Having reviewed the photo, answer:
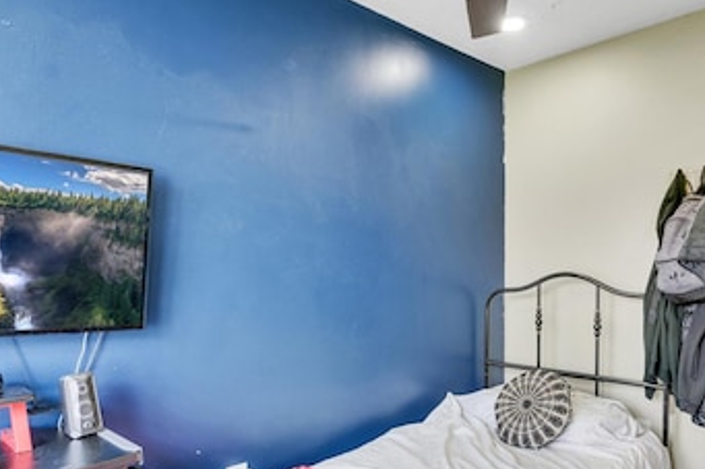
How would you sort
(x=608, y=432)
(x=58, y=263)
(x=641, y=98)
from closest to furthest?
1. (x=58, y=263)
2. (x=608, y=432)
3. (x=641, y=98)

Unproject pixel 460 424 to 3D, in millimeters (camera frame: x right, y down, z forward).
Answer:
(547, 949, 2512)

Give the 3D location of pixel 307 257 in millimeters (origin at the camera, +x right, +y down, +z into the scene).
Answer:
(-178, 112, 2454)

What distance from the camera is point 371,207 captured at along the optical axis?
2680 millimetres

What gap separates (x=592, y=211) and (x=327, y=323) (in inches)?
62.4

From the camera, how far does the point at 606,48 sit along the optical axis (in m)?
2.82

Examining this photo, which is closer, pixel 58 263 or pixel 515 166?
pixel 58 263

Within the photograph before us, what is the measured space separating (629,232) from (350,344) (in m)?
1.58

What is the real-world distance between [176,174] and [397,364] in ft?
4.58

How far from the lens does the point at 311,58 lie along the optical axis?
2517mm

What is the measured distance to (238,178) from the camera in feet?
7.53

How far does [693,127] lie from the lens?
2.41 metres

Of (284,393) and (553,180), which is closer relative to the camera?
(284,393)

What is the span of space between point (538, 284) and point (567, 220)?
412 millimetres

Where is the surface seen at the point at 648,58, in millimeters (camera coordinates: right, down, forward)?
(1565, -923, 2622)

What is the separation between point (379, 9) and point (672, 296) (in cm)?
199

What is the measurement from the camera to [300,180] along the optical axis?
2.46 m

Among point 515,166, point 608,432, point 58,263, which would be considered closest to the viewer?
point 58,263

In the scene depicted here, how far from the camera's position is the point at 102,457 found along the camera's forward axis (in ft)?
4.90

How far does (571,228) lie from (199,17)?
211cm

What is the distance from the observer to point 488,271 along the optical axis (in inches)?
127

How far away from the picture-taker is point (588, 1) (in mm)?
2430
